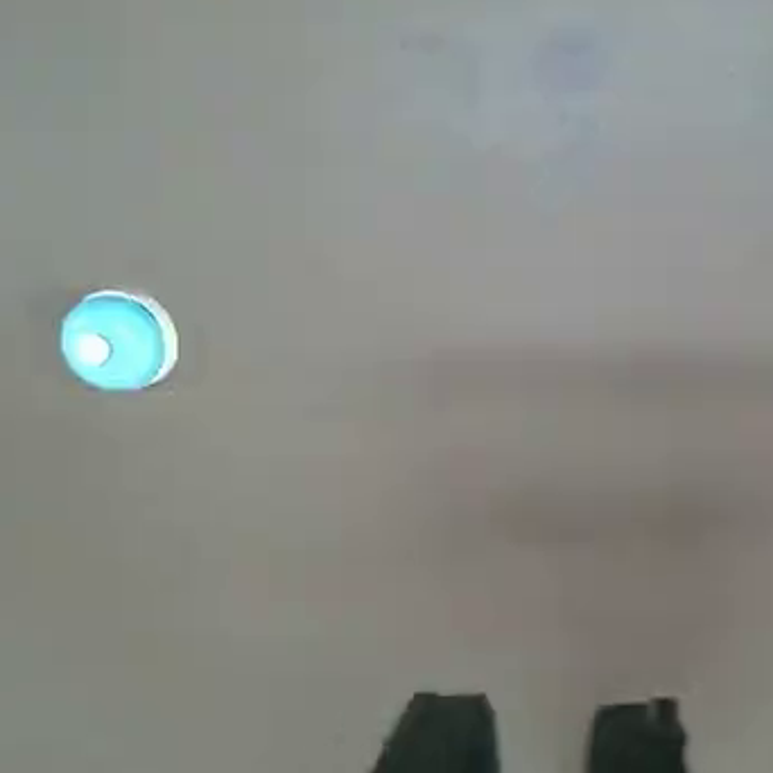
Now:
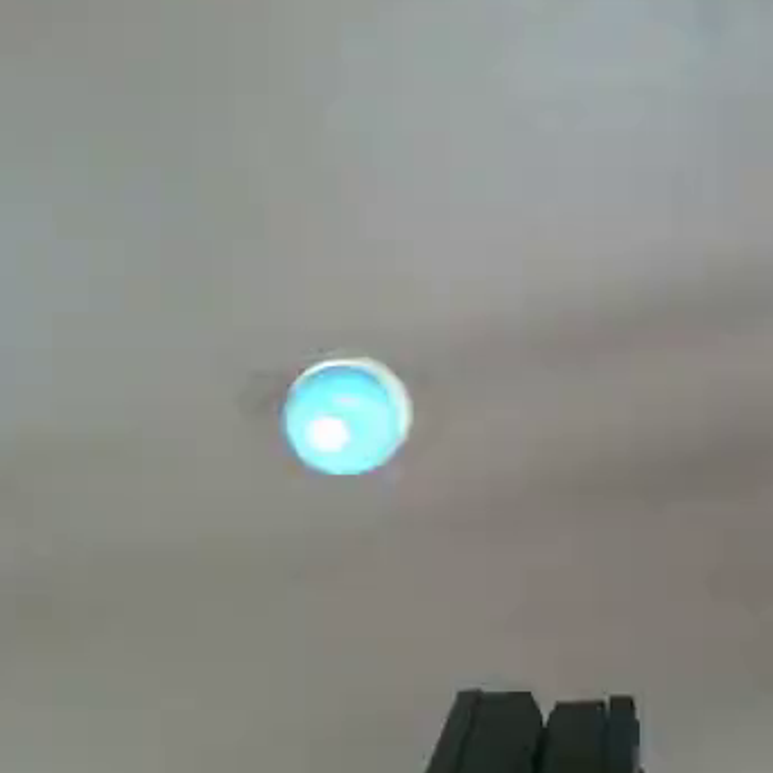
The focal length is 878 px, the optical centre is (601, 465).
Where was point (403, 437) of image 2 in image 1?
[161, 374]
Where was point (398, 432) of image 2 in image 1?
[158, 369]
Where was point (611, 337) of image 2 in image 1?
[356, 329]
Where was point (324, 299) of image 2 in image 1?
[123, 241]
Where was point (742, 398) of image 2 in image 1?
[455, 404]
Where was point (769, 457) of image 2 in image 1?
[471, 457]
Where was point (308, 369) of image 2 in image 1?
[97, 292]
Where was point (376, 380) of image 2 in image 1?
[153, 320]
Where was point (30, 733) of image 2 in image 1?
out of view
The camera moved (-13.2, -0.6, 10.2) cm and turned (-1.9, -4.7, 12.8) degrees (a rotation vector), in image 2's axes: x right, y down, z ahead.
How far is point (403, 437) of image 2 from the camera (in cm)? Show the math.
Match in image 1: (161, 374)
Lens distortion: small
With the camera's turn undone = (161, 374) rotated by (1.9, 4.7, -12.8) degrees = (235, 437)
Disparity in x = 235 - 403 = -168 px
Pixels from centre = 235 - 601 = -366 px
Depth = (focal length · move right - pixels from centre · move ahead) / disparity = (878 · (-13.2) - (-366) · 10.2) / (-168) = (-11589.6 - (-3733.2)) / (-168) = -7856.4 / (-168) = 46.8 cm
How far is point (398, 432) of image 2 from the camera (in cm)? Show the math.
Match in image 1: (158, 369)
Lens distortion: small
With the camera's turn undone = (158, 369) rotated by (1.9, 4.7, -12.8) degrees = (231, 433)
Disparity in x = 231 - 398 = -167 px
Pixels from centre = 231 - 601 = -370 px
Depth = (focal length · move right - pixels from centre · move ahead) / disparity = (878 · (-13.2) - (-370) · 10.2) / (-167) = (-11589.6 - (-3774)) / (-167) = -7815.6 / (-167) = 46.8 cm
